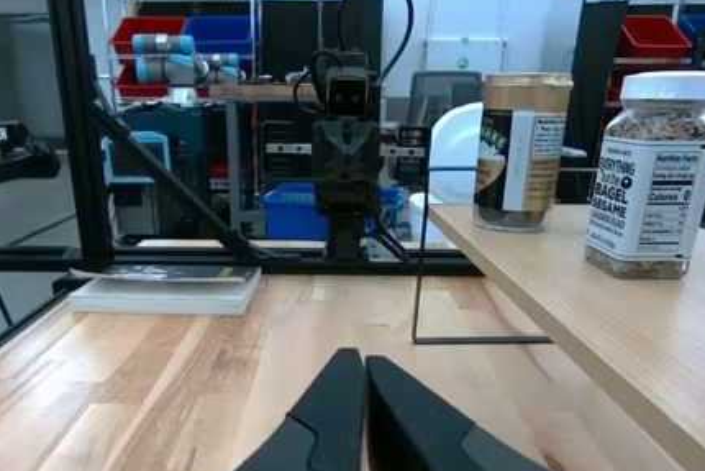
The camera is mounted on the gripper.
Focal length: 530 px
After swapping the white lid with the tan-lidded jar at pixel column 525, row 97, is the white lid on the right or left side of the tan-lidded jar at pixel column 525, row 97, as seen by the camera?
Left
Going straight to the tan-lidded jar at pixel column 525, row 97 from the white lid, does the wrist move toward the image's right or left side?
Left
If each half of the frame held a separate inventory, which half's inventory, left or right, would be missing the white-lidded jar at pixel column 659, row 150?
Left
